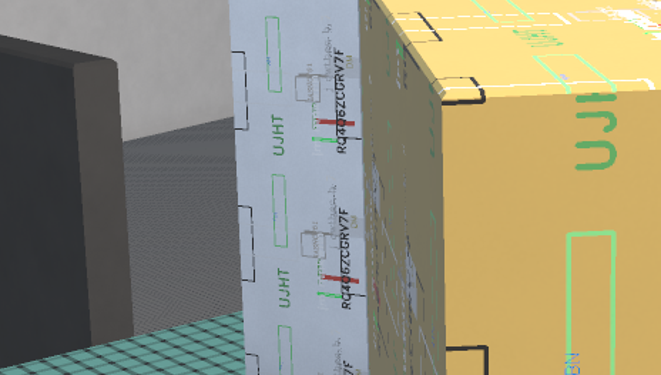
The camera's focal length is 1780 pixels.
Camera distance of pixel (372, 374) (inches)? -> 16.7 in
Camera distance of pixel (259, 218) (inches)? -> 25.8 in
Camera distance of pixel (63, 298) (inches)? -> 68.0 in
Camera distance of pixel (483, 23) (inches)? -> 12.7 in
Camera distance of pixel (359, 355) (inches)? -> 25.5 in
